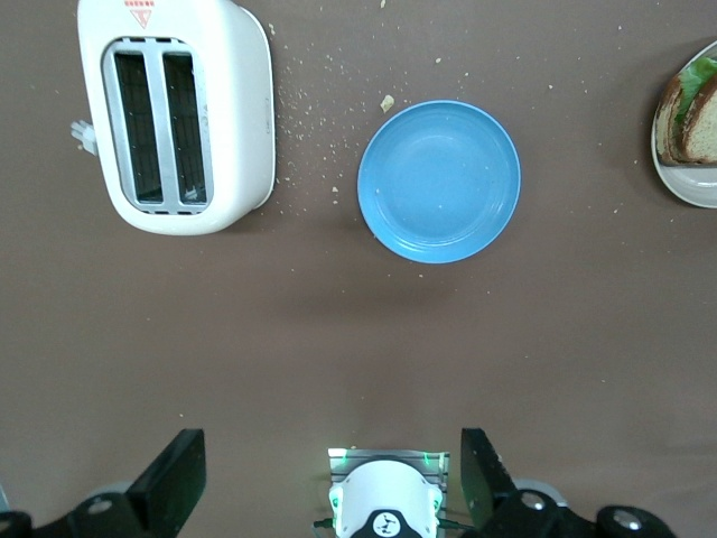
The spot at pixel (458,270) has a depth from the camera of 23.3 inches.
As far as I can tell, the blue plate at (439,179) is 21.4 inches from the camera.
The camera sees the beige plate at (679,179) at a depth of 20.6 inches.
The white toaster at (177,110) sits 15.7 inches from the camera.
Between the beige plate at (679,179) and the spot at pixel (418,63), the distance is 13.7 inches.
Relative to the camera, the spot at pixel (536,224) sits at a depth of 22.3 inches.
Measured from the camera, the sandwich at (697,107) is 17.6 inches away.
The distance from the camera to the spot at pixel (65,133) comes out to 21.3 inches.
